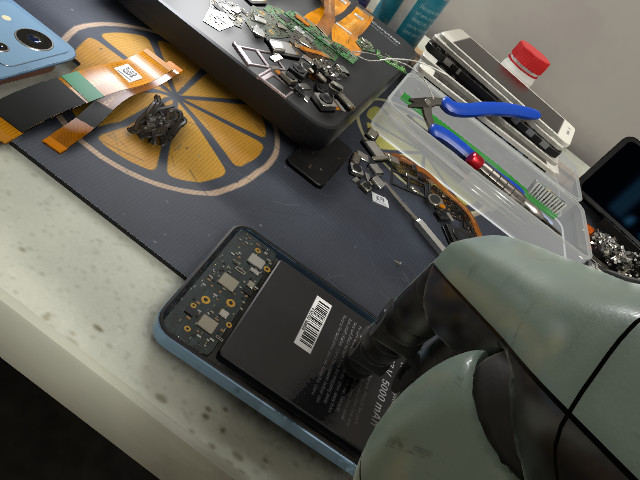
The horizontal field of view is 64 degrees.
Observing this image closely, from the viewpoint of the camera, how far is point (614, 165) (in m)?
0.50

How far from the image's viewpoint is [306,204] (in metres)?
0.27

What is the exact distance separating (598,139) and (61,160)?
26.86 inches

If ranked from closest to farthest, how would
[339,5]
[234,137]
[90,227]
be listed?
[90,227] < [234,137] < [339,5]

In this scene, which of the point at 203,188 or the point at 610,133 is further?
the point at 610,133

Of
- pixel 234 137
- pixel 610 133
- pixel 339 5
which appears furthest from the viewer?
pixel 610 133

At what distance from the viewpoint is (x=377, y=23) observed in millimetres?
471

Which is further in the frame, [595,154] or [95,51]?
[595,154]

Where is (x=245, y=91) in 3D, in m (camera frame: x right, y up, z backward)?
(-0.042, 0.084, -0.288)

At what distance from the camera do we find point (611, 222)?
0.49m

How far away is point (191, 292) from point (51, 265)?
0.05 m

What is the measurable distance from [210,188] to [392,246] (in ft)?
0.35

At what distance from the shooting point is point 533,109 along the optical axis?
0.46 metres

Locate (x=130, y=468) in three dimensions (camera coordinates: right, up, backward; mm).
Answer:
(-316, -381, -853)

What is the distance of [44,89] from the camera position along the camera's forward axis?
23.0cm

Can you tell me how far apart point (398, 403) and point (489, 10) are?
684 millimetres

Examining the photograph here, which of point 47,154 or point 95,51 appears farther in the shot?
point 95,51

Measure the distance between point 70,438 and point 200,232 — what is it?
0.77m

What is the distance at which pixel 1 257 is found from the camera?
7.03 inches

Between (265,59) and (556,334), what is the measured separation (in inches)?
10.46

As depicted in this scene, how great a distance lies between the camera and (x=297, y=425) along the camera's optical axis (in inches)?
7.33

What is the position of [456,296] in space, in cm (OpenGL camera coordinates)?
(3.0, -1.2, -11.2)

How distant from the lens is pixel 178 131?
0.843 ft
